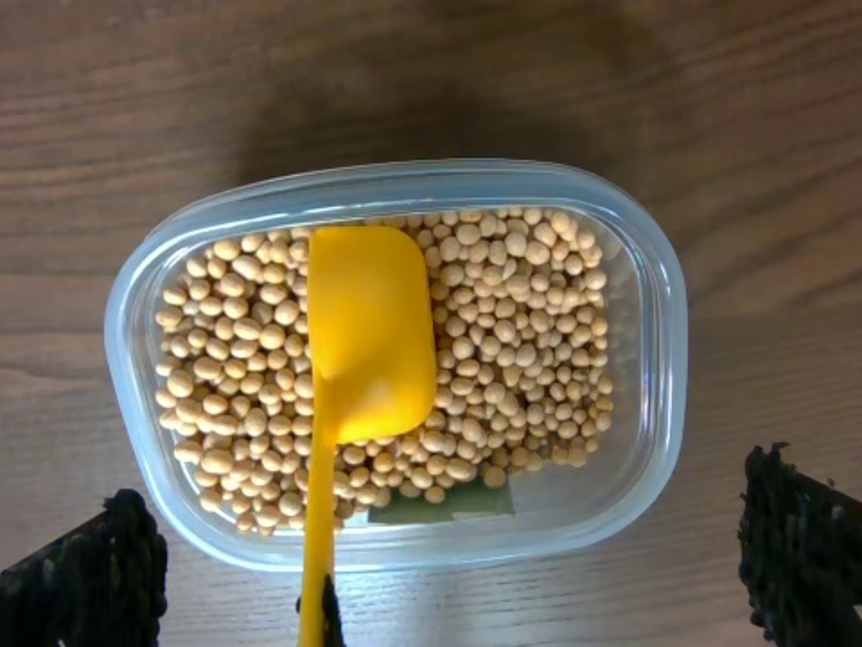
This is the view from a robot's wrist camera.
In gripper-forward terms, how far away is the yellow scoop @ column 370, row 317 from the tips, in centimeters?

7.1 cm.

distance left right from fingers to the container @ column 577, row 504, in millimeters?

Right 46 mm.

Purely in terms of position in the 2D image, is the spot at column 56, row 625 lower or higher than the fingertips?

Lower.

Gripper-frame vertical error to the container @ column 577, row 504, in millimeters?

Down 58 mm.

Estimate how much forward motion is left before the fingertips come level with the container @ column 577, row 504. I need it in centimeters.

7.2 cm.

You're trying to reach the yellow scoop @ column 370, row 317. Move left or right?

Left.

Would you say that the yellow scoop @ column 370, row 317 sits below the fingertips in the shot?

No.

